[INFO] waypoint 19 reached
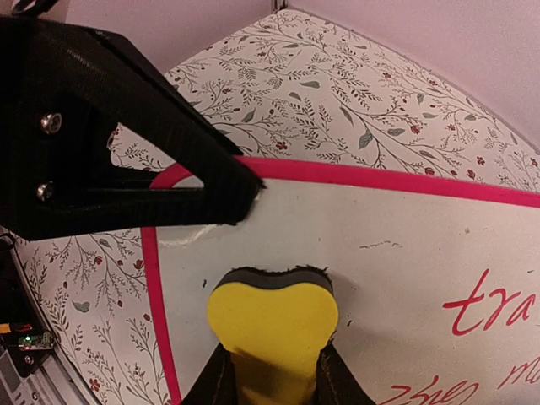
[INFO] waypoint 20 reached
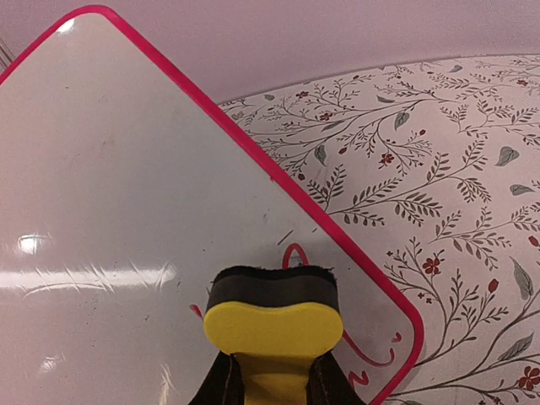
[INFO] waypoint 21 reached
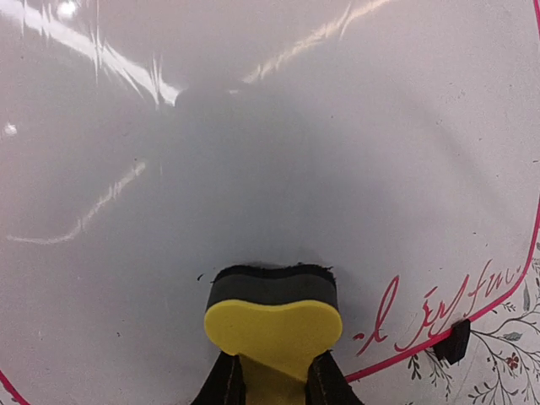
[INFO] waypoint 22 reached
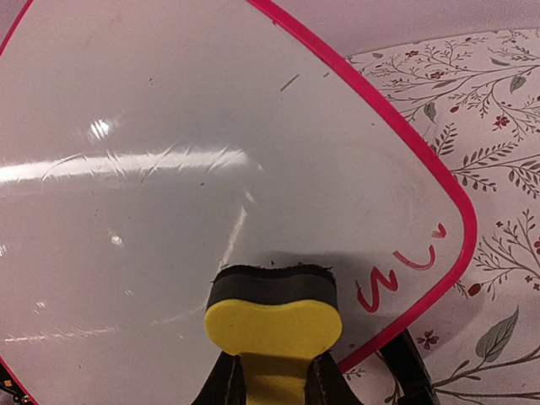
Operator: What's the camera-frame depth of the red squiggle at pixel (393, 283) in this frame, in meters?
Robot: 0.105 m
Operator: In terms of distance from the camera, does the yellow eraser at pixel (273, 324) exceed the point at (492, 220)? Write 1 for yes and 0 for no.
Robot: 0
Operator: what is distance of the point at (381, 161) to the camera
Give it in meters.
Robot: 0.103 m
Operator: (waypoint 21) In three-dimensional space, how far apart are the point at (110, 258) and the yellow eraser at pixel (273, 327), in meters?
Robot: 0.062 m
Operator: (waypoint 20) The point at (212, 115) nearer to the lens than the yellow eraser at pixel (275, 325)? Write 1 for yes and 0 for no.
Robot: 0
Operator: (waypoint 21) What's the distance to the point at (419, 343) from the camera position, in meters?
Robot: 0.140 m
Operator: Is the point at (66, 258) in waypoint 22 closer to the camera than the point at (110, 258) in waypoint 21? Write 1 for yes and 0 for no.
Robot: 0
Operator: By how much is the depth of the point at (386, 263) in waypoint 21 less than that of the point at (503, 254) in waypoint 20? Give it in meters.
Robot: 0.039 m
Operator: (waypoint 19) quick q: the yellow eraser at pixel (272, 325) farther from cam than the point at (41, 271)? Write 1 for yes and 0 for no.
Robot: 0
